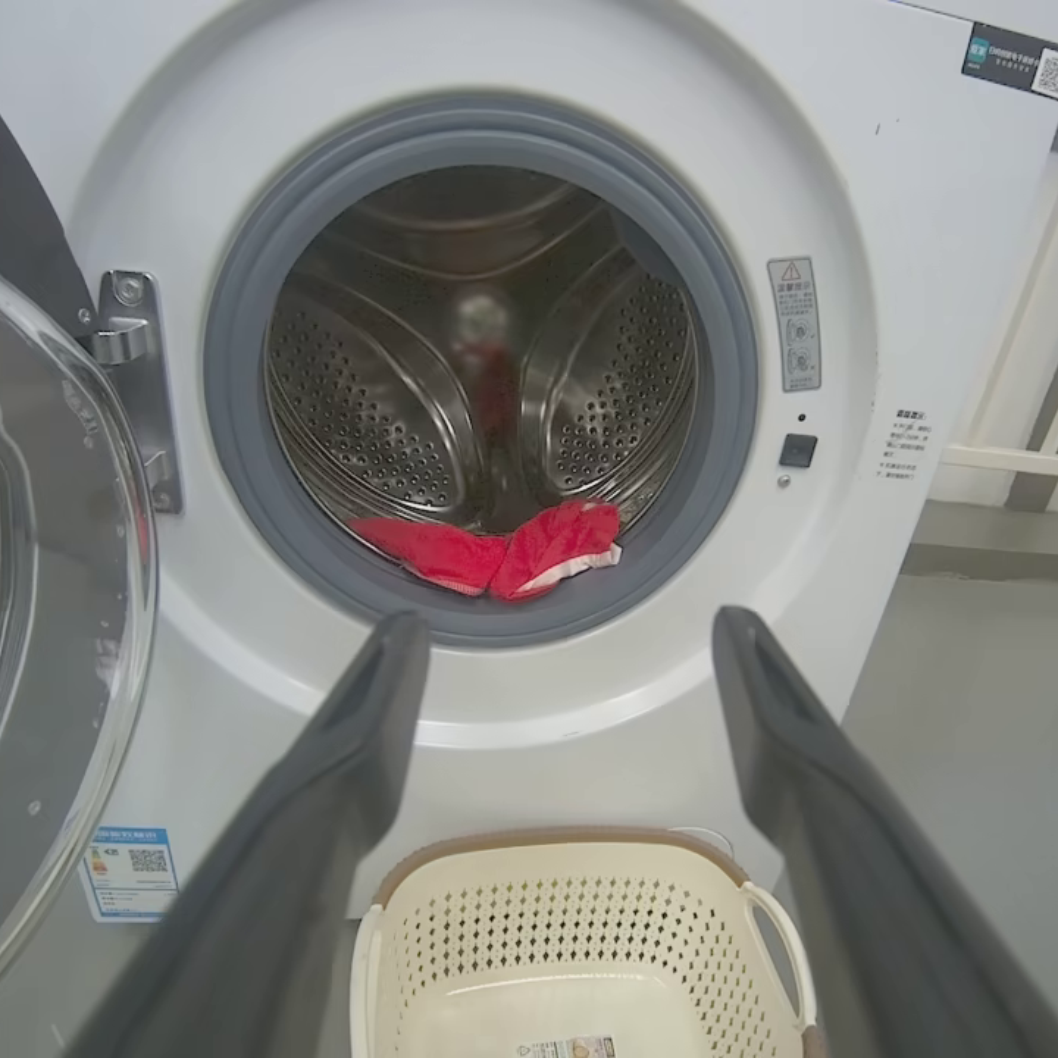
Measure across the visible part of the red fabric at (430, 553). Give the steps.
Real size: about 10.9 cm
Edge pixels: (360, 537), (496, 569)
Apparent size = sqrt((496 - 360)^2 + (569 - 537)^2) = 140 px
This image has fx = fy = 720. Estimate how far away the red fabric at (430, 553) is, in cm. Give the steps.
Depth = focal length * real size / apparent size = 720 * 10.9 / 140 = 56.1 cm
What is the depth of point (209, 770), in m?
0.509
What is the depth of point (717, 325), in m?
0.425
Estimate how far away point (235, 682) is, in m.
0.482
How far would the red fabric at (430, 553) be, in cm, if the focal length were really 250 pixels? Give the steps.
Depth = focal length * real size / apparent size = 250 * 10.9 / 140 = 19.5 cm
